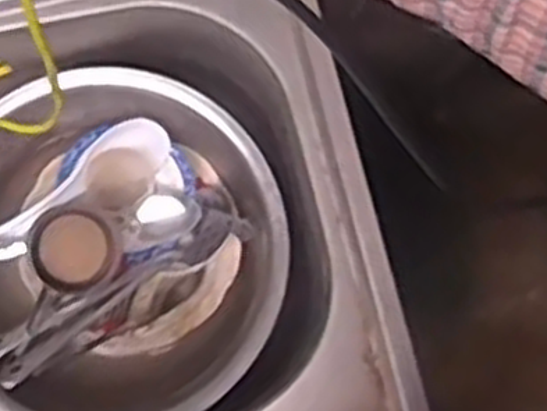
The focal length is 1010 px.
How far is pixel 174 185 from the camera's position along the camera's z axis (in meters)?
0.83

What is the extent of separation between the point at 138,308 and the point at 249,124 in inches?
7.31

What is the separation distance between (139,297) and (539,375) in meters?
0.81

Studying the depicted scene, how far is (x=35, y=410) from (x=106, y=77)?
0.27m

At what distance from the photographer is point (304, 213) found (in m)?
0.77

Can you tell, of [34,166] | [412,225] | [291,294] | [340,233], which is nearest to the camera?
[340,233]

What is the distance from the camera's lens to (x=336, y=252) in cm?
70.4

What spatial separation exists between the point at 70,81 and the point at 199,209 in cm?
14.7

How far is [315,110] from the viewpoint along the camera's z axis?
2.326 ft

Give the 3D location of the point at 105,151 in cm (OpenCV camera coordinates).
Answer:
(-13.7, -4.4, 81.5)

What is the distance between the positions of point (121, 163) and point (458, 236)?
76.5 centimetres

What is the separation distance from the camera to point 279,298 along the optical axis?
77.6 centimetres

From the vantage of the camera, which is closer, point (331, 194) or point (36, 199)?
point (331, 194)

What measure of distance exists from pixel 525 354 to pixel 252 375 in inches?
31.61

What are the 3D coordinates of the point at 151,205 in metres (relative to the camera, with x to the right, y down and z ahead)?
(-0.100, 0.000, 0.818)

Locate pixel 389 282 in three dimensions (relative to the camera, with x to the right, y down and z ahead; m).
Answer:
(0.076, 0.051, 0.681)

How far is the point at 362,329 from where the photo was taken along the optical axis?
2.264 feet

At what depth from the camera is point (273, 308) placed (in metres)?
0.77

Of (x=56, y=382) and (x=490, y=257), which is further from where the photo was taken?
(x=490, y=257)

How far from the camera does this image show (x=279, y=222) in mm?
769

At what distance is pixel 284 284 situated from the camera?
2.540 feet

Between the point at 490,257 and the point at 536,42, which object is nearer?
the point at 536,42

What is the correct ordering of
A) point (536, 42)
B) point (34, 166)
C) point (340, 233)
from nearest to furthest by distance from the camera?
point (536, 42), point (340, 233), point (34, 166)
